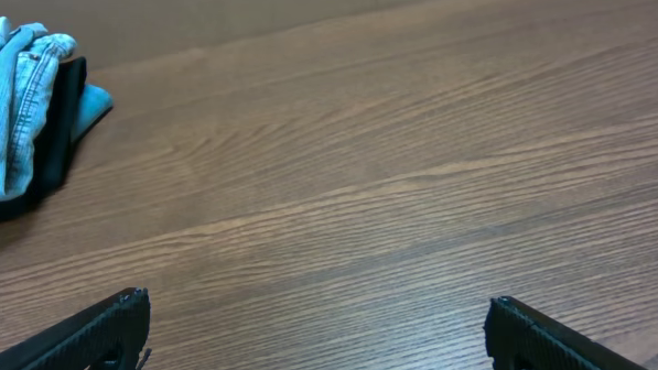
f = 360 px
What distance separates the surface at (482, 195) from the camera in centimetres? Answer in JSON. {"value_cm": 29.1}
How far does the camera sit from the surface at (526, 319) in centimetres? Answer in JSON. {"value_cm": 8.0}
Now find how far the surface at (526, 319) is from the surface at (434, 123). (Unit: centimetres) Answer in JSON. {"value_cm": 30.4}
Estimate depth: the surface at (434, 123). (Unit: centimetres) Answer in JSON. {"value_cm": 36.2}
